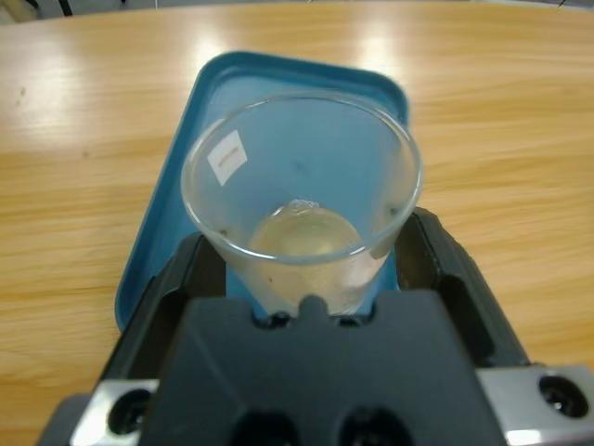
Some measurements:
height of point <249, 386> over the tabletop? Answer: Approximately 133 millimeters.
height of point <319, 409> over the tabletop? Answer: Approximately 136 millimeters.
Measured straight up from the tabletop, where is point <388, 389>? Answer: Approximately 135 millimeters.
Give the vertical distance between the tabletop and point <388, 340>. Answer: Approximately 131 millimeters.
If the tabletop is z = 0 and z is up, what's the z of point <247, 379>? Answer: Approximately 132 millimeters.
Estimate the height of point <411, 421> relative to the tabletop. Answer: Approximately 137 millimeters.
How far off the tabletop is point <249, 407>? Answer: Approximately 134 millimeters.
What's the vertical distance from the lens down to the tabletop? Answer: Approximately 182 millimeters.
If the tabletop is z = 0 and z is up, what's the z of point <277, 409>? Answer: Approximately 135 millimeters.
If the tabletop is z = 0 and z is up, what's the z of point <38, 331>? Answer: Approximately 0 millimeters.
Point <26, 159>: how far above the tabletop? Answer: Approximately 0 millimeters.
